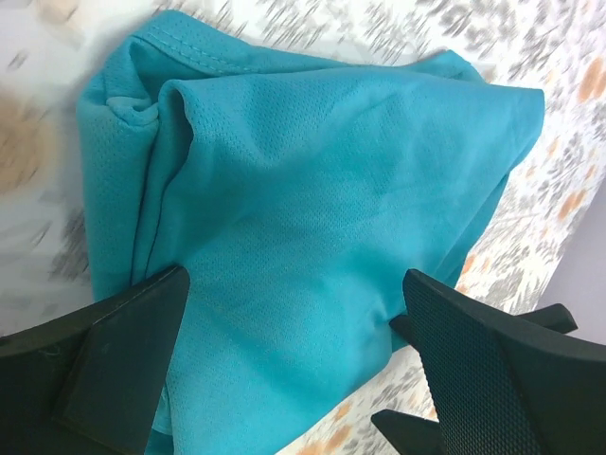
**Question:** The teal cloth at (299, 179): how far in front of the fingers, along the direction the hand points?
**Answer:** 3.0 centimeters more.

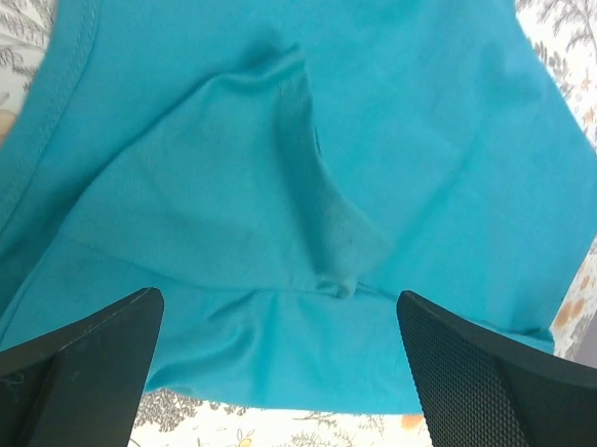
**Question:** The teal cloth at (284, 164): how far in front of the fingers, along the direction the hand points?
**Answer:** 9.9 centimeters more.

